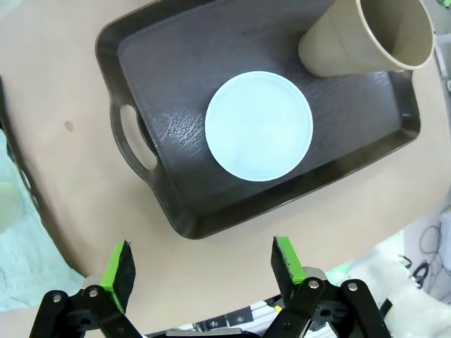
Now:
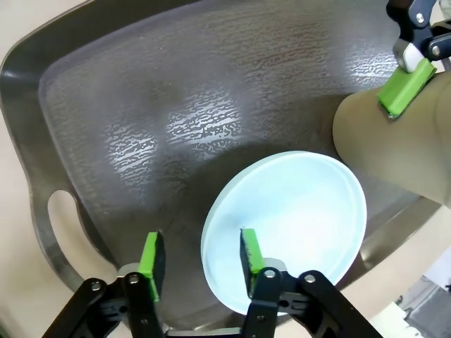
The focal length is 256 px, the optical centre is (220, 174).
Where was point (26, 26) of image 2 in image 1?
[107, 17]
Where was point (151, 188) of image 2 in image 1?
[181, 103]
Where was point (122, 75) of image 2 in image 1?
[166, 43]
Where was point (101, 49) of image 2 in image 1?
[154, 30]
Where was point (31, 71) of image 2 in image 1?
[114, 40]
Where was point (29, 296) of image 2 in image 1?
[89, 187]
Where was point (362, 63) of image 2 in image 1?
hidden
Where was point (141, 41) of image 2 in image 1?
[176, 25]
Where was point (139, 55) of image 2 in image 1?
[175, 32]
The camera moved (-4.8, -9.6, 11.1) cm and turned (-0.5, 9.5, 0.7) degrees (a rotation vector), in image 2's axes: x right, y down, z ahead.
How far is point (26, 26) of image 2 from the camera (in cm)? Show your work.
Match in image 1: (107, 17)
Lens distortion: too large to triangulate
Depth by eye ≈ 12.6 cm
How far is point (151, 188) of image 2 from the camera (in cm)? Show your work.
Match in image 1: (181, 103)
Lens distortion: small
Without the rotation = (181, 103) rotated by (0.5, -9.5, -0.7) degrees = (135, 98)
Disparity in y = 98 - 188 = -90 px
Pixels from centre = 98 - 174 = -76 px
Depth = (focal length * move down - pixels from centre * move ahead) / disparity = (256 * (-9.6) - (-76) * 11.1) / (-90) = (-2457.6 - (-843.6)) / (-90) = -1614 / (-90) = 17.9 cm
